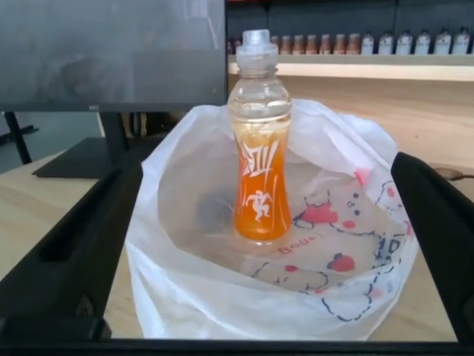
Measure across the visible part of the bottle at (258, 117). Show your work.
Actual span ≈ 21.7 cm
Endpoints: (258, 30), (260, 243)
Apparent span = √((260 - 258)² + (243 - 30)²) = 213 px
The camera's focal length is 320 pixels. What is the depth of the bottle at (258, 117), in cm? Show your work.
Depth = focal length × actual span / apparent span = 320 × 21.7 / 213 = 32.6 cm
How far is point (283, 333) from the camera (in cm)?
25.3
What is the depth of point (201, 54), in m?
0.524
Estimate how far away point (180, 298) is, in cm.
24.8
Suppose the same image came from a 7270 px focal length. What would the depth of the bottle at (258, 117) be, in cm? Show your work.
Depth = focal length × actual span / apparent span = 7270 × 21.7 / 213 = 740.7 cm
